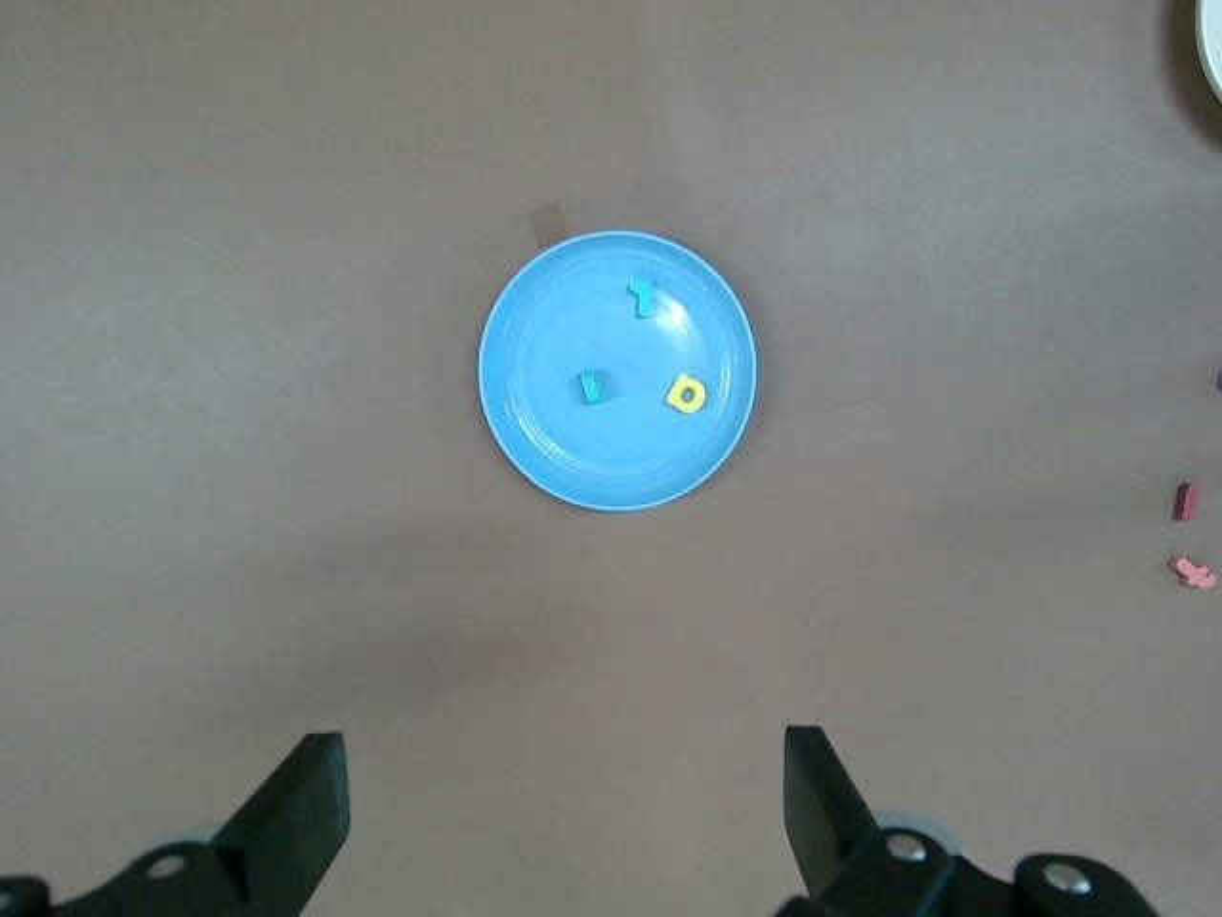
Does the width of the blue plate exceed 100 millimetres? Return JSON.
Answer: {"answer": true}
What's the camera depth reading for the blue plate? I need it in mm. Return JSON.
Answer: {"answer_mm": 541}
